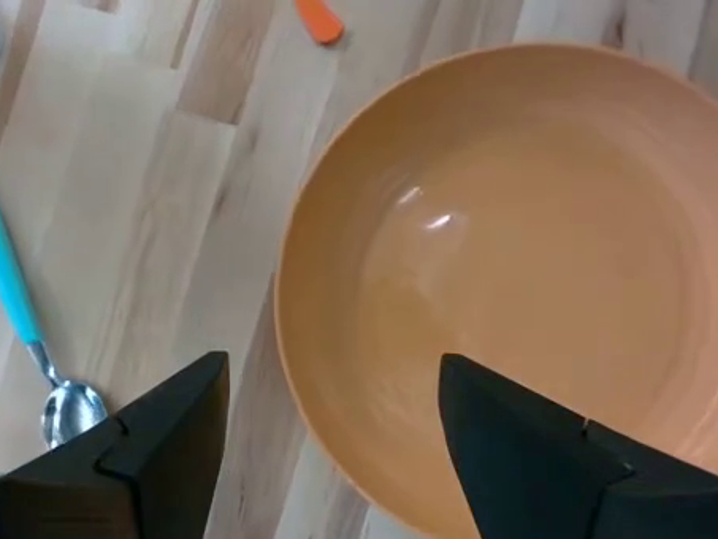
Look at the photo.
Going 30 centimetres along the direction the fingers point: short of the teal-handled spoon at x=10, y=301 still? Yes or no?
No.
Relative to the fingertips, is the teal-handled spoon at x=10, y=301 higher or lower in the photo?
Higher.
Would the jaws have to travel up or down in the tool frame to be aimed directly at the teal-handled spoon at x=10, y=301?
down
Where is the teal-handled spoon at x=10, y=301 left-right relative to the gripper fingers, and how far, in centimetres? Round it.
left 17
